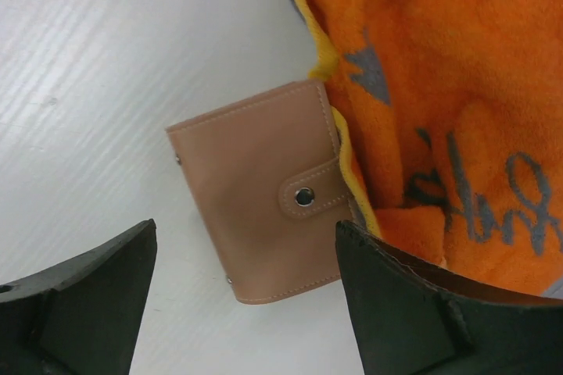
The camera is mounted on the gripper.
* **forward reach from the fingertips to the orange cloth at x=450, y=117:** 43 mm
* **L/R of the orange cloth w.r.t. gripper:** right
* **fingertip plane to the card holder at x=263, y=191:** 24 mm
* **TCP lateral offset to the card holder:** 9 mm to the right
